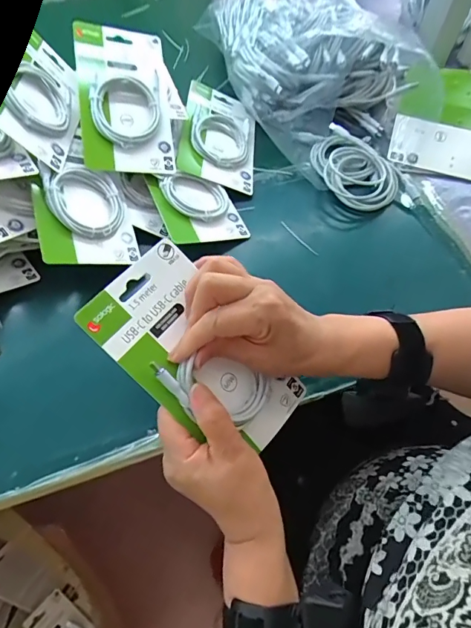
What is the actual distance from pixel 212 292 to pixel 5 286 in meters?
0.270

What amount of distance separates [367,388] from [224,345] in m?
0.135

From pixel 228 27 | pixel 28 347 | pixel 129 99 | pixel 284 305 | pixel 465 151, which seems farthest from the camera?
pixel 228 27

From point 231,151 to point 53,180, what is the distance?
9.54 inches

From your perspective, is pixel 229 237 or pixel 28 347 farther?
pixel 229 237

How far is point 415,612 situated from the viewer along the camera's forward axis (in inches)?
8.27

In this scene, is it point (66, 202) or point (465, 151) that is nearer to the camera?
point (66, 202)

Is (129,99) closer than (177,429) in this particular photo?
No

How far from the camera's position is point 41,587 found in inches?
30.50

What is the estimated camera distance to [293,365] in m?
0.318

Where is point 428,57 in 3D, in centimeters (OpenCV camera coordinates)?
(23.6, -31.5, 51.6)

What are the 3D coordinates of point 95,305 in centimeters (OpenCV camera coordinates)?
(-10.2, -0.6, 30.6)

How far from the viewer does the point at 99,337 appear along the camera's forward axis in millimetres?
299

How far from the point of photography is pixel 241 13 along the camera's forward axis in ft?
2.021

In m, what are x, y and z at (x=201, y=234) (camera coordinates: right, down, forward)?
(-0.038, -0.089, 0.474)

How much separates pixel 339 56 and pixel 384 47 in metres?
0.076

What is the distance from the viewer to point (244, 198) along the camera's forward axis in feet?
1.735

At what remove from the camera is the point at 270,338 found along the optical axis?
0.305 metres

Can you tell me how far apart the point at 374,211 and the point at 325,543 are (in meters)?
0.383

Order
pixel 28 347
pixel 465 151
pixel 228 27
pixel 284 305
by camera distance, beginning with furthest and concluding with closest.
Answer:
pixel 228 27
pixel 465 151
pixel 28 347
pixel 284 305

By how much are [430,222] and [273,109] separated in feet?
0.848

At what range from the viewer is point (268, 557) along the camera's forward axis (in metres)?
0.295

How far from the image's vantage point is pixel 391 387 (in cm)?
35.4
